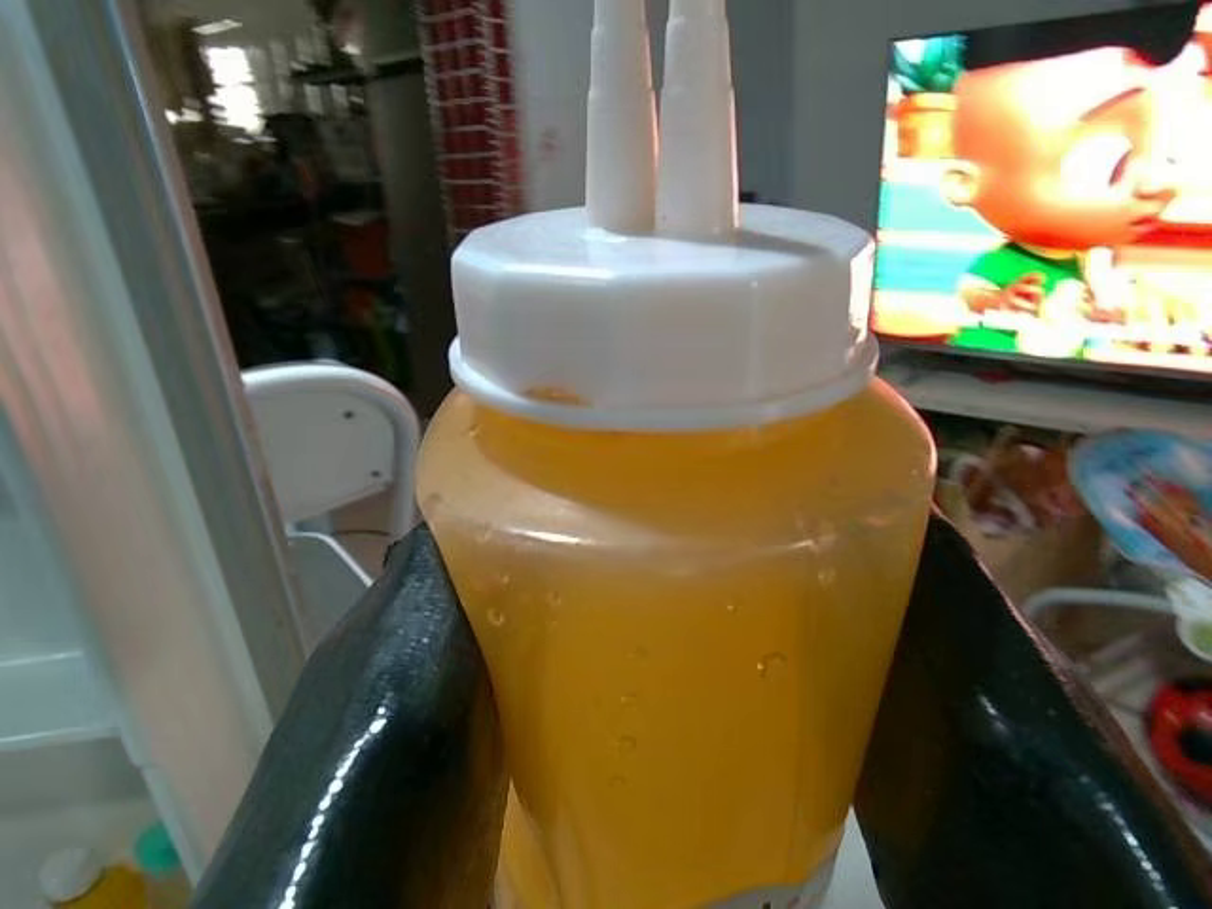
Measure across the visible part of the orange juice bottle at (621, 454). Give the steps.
Real size: about 4.5 cm
Endpoints: (423, 454), (932, 454)
Apparent size = 932 - 423 = 509 px
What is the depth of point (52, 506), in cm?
33.5
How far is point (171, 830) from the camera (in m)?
0.405
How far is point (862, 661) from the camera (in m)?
0.064
